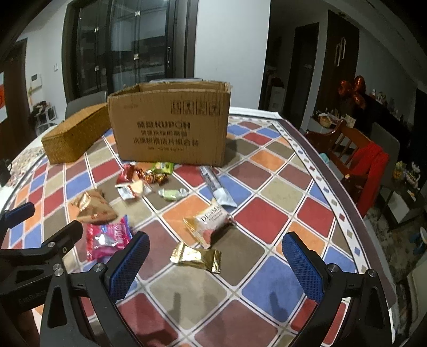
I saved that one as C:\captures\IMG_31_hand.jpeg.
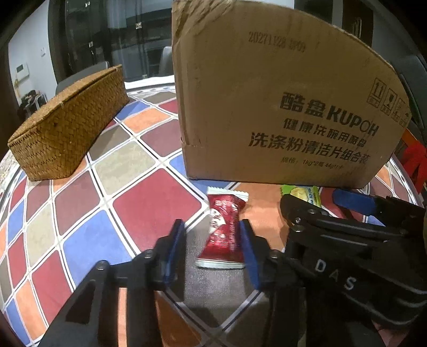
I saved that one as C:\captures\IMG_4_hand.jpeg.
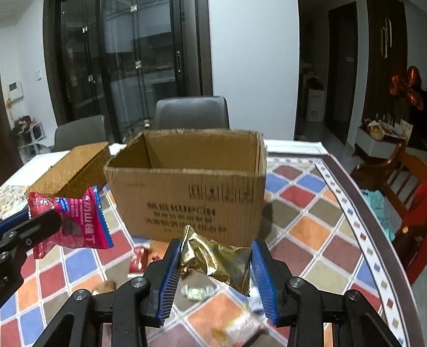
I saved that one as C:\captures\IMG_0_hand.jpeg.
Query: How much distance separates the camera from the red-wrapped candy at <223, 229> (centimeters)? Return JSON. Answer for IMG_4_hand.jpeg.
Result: {"value_cm": 11.6}
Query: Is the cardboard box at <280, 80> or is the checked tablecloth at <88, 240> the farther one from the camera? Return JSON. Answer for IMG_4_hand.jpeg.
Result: {"value": "checked tablecloth"}
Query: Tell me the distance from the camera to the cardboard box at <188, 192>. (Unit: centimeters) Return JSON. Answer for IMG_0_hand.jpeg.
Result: {"value_cm": 26.3}
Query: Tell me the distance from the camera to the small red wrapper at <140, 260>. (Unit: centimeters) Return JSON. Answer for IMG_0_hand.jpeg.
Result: {"value_cm": 28.9}
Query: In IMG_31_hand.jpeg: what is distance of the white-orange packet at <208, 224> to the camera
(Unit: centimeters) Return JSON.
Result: {"value_cm": 20.1}
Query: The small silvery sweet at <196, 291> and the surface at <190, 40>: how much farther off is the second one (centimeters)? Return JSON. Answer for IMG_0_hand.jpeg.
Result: {"value_cm": 100.1}
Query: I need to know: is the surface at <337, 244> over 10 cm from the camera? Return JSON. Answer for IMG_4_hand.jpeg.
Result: {"value": false}
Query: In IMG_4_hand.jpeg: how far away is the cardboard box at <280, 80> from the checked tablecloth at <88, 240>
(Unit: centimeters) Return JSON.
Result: {"value_cm": 19.8}
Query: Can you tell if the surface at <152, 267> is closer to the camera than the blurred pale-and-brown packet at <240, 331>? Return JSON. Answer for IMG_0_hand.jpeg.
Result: {"value": true}
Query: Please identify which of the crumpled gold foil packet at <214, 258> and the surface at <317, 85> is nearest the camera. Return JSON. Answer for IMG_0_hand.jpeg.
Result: {"value": "crumpled gold foil packet at <214, 258>"}
